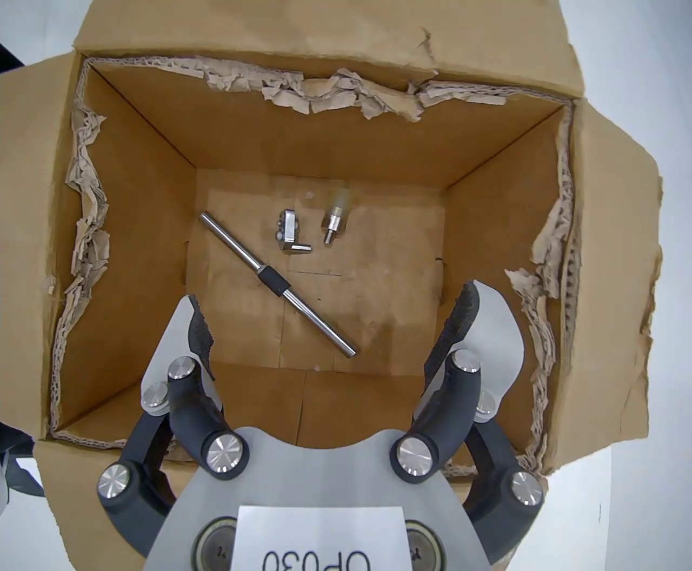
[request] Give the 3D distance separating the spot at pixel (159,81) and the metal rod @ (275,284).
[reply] Approx. 183 mm
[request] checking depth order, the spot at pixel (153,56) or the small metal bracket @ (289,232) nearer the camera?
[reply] The spot at pixel (153,56)
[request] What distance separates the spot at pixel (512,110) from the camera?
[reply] Approx. 152 mm
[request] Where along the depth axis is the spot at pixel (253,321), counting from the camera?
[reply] Approx. 292 mm
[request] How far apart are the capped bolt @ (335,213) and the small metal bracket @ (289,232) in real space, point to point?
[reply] Approx. 52 mm
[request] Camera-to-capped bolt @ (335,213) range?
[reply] Approx. 272 mm
